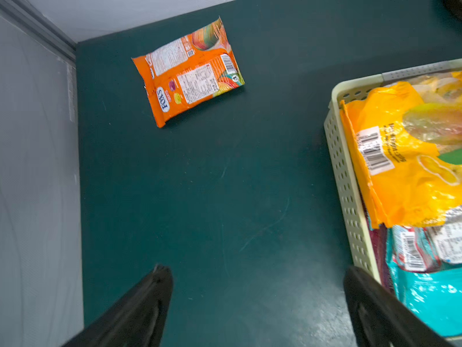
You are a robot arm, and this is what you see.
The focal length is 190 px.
lateral correction for the yellow mango packet at (443, 138) = right
shift to point the gripper at the basket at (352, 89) (mm) = right: 117, up: 60
end effector line-up move for the orange packet at (190, 70) (mm) = left: 112, up: 77
forward gap from the jaw tips along the gripper's axis to the yellow mango packet at (443, 138) (mm) = 109
